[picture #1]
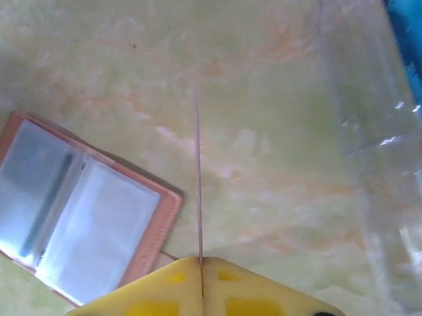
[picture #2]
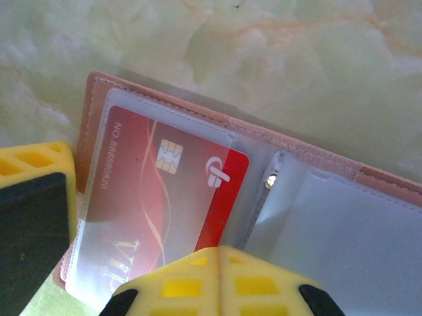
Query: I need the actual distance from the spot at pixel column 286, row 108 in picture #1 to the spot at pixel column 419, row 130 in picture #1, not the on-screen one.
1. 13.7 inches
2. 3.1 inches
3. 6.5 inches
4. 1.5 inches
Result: 2
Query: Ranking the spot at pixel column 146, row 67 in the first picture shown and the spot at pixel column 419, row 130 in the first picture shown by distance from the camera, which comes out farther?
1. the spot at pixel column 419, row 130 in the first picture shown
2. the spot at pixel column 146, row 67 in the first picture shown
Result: 2
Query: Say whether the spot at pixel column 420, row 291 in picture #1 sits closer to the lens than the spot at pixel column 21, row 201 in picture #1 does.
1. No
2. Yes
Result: 2
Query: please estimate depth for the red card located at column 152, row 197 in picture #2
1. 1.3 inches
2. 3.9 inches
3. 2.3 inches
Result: 2
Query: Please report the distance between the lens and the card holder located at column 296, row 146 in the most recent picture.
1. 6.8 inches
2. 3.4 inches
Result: 2
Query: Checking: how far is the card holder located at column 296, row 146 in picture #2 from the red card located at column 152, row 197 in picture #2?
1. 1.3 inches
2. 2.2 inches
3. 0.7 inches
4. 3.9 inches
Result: 2
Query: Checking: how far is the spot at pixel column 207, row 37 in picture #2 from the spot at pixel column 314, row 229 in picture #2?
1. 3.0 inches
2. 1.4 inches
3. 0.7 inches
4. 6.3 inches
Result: 1
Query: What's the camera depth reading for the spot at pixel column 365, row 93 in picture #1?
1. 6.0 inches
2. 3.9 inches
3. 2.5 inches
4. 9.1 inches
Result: 4
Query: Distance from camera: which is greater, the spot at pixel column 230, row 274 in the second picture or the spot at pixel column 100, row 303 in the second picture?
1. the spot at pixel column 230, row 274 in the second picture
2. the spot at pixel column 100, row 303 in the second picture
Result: 2
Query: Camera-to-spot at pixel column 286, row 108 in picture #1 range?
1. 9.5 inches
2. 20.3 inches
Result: 1
